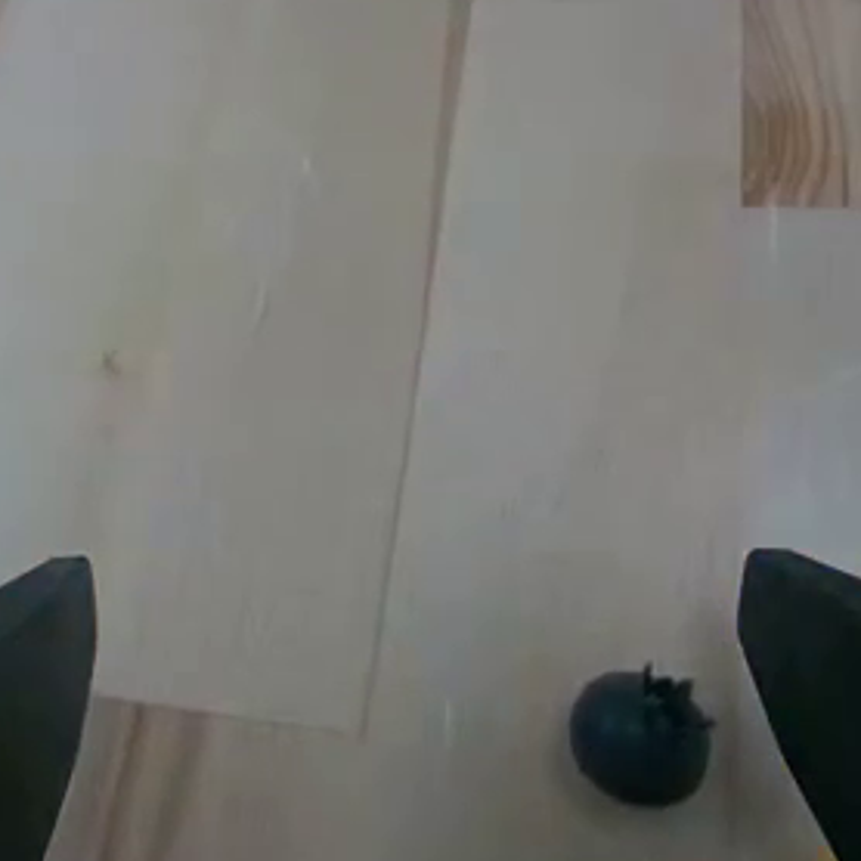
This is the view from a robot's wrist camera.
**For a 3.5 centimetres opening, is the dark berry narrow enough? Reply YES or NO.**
YES

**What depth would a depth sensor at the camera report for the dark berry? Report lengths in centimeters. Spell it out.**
eleven centimetres

